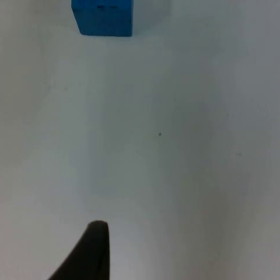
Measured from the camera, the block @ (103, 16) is 30.6 cm away.
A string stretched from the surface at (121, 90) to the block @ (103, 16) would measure 6.7 cm.
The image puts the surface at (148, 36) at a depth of 34.6 cm.
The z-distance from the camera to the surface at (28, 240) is 31.2 cm.
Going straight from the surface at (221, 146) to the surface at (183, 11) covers 13.6 cm.
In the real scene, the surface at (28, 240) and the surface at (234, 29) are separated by 27.3 cm, point to point.
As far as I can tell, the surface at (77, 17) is 30.8 cm from the camera.
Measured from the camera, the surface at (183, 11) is 35.0 cm away.
